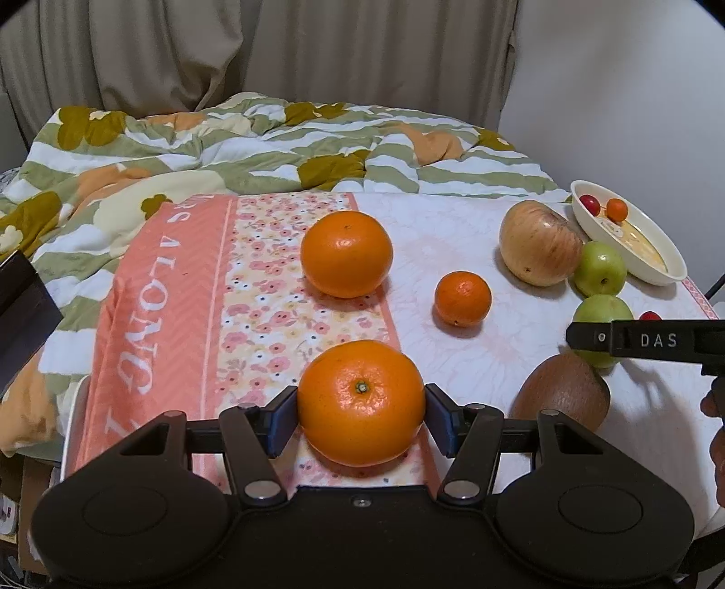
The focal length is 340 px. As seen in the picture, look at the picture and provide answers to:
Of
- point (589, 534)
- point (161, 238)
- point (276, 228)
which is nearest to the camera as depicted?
point (589, 534)

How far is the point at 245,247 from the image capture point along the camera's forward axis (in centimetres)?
24.5

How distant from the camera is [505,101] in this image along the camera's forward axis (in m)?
1.159

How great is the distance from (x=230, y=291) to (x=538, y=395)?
0.198 metres

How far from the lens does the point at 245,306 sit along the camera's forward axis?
20.9cm

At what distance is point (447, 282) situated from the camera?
0.202m

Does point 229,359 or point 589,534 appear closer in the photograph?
point 589,534

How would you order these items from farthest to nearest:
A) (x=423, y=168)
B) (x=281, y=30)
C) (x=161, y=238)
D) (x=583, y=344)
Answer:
(x=281, y=30) → (x=423, y=168) → (x=161, y=238) → (x=583, y=344)

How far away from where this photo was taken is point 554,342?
22.0 centimetres

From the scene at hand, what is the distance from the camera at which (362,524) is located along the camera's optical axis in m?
0.053

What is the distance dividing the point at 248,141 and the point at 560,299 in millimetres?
772

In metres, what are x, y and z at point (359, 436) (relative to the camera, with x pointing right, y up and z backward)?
(-0.001, -0.046, -0.123)

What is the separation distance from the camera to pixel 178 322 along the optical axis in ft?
0.629

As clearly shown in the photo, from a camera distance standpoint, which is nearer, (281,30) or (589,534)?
(589,534)

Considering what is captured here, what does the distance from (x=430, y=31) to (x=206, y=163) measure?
1055mm

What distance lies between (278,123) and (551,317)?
3.191 ft

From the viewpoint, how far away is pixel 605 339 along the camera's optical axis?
0.502ft

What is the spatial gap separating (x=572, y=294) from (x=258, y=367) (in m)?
0.261

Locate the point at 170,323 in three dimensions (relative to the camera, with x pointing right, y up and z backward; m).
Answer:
(-0.121, -0.005, -0.190)

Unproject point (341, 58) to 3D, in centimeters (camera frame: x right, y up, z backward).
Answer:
(-8.3, 101.9, -105.4)

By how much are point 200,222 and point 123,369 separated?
14.8cm

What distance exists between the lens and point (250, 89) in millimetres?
1053

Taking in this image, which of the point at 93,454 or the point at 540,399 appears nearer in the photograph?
the point at 93,454
